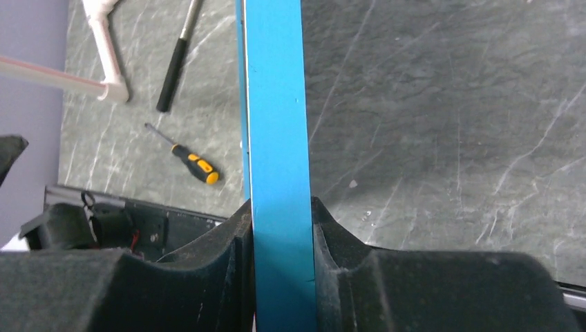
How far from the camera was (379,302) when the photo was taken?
0.034 metres

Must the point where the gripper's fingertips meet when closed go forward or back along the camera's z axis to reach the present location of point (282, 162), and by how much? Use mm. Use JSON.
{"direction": "back", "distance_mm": 48}

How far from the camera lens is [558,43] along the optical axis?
28.9 centimetres

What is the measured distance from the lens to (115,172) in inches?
22.84

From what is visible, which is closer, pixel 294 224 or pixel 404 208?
pixel 294 224

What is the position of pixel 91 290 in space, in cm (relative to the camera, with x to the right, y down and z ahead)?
(-2.2, 1.3, 3.1)

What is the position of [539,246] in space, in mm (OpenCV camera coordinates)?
(238, 81, 293)

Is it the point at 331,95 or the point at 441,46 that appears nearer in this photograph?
the point at 441,46

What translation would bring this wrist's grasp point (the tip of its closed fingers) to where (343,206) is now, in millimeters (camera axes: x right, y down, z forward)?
(63, 34, 231)

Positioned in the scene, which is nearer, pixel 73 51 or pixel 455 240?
pixel 455 240

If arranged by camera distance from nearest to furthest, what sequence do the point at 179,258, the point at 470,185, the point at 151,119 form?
the point at 179,258, the point at 470,185, the point at 151,119

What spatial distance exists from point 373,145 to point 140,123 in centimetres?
42.8

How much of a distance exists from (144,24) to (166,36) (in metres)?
0.068

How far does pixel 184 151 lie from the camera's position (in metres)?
0.482

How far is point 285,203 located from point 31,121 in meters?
0.792

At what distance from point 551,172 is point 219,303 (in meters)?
0.348

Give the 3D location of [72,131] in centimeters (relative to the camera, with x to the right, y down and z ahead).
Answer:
(-49.2, -7.1, 64.6)

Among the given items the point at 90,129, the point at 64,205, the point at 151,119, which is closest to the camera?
the point at 64,205

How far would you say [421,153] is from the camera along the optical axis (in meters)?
0.341

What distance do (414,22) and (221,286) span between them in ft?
1.222

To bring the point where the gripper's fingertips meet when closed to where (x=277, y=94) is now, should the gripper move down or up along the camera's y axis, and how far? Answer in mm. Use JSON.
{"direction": "up", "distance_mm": 43}

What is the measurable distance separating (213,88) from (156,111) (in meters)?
0.132

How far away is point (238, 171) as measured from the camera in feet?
1.484

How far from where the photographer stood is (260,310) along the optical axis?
0.097 metres

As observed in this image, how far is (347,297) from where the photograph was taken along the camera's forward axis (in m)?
0.049

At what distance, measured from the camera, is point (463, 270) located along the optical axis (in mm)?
32

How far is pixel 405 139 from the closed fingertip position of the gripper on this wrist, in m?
0.244
